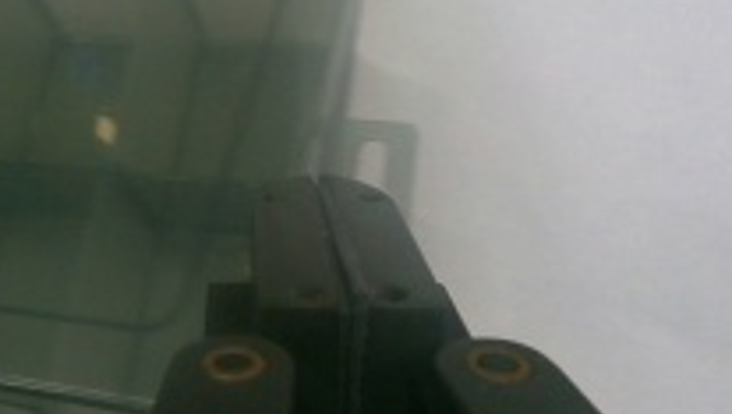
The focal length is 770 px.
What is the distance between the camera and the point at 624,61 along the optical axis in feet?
0.733

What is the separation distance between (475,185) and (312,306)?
0.448 feet

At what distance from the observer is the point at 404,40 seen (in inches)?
9.02

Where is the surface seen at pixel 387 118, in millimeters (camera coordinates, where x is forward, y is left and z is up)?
(220, -5, 25)

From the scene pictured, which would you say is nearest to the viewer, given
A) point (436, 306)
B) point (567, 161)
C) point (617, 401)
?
point (436, 306)

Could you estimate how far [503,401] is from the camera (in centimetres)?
7.2

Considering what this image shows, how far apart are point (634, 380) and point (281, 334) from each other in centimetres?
13.6

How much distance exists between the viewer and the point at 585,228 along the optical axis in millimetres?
207

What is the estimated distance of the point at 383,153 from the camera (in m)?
0.216

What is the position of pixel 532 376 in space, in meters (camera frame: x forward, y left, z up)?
(0.076, -0.015, -0.016)

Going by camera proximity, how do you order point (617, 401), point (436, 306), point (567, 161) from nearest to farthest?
1. point (436, 306)
2. point (617, 401)
3. point (567, 161)

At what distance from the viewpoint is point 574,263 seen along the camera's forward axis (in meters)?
0.203

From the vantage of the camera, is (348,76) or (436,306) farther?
(348,76)

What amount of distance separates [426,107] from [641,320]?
78 mm

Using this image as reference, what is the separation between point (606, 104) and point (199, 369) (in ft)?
0.565

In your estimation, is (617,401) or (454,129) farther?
(454,129)

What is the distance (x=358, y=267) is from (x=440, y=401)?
0.066 feet

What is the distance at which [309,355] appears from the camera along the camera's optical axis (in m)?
0.080

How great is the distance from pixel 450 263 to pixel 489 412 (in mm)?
135

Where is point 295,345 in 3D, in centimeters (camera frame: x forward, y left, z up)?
(8.0, 0.8, -1.4)

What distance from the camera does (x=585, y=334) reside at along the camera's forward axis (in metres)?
0.197

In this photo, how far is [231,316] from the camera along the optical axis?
0.087 m
